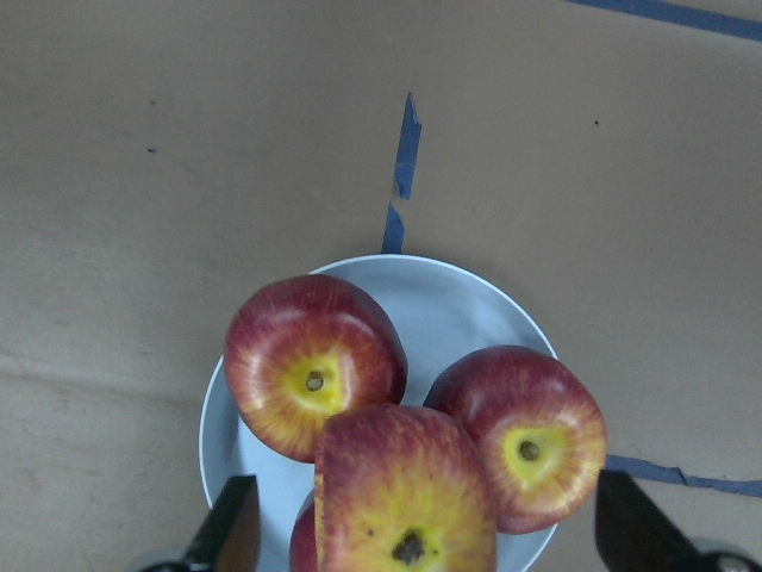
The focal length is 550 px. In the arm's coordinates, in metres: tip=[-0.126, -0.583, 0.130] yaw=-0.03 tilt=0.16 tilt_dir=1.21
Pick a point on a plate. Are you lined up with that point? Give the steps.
Plate: pixel (445, 310)
Going straight down, the gripper lands at: (424, 486)
Error right in the picture ≈ 0.024 m
Error up in the picture ≈ 0.051 m
Picture right, in the arm's axes = (cos(yaw), sin(yaw)) = (cos(-0.03), sin(-0.03)) = (1.000, -0.030)
Picture up, in the arm's axes = (-sin(yaw), cos(yaw)) = (0.030, 1.000)
Move = error right * picture right + error up * picture up = 0.024 * (1.000, -0.030) + 0.051 * (0.030, 1.000) = (0.026, 0.050) m
Goal = tip + move = (-0.126, -0.583) + (0.026, 0.050) = (-0.100, -0.533) m
Length of the move = sqrt(0.026^2 + 0.050^2) = 0.056 m
Lined up (within 0.02 m)? 0.056 >= 0.02, so no
